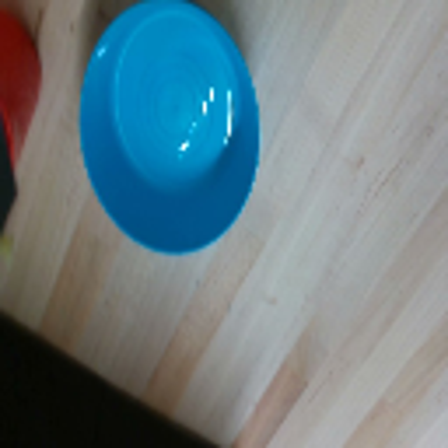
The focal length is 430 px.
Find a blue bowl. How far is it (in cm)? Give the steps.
Pixel: (169, 124)
Edge pixels: (82, 127), (257, 127)
Apparent size = 257 - 82 = 175 px
Real size ≈ 12.9 cm
Distance from the camera = focal length × real size / apparent size = 430 × 12.9 / 175 = 31.7 cm
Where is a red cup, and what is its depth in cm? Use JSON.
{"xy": [15, 71], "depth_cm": 30.1}
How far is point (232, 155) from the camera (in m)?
0.334
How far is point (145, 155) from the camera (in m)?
0.347
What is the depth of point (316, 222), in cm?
35.6
